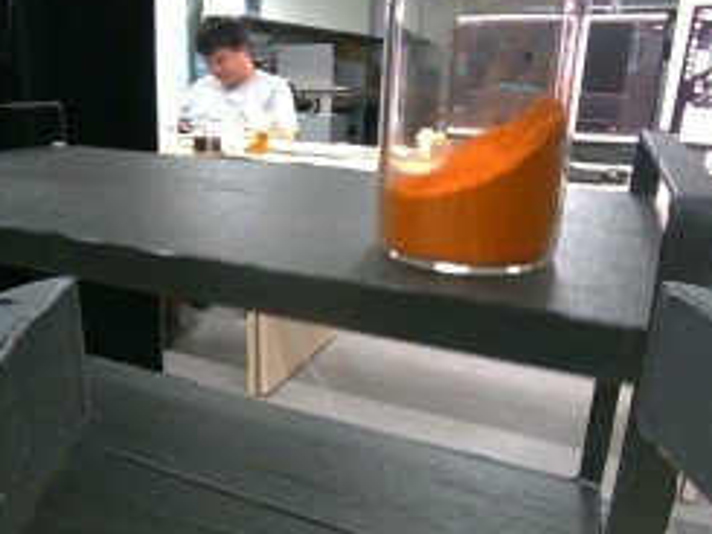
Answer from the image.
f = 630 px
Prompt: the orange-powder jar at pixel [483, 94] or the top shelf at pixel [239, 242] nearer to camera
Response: orange-powder jar

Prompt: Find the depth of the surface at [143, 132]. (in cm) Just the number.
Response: 144.6

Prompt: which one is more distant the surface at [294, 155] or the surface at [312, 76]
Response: surface at [312, 76]

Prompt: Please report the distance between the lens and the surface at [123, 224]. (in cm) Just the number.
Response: 22.6

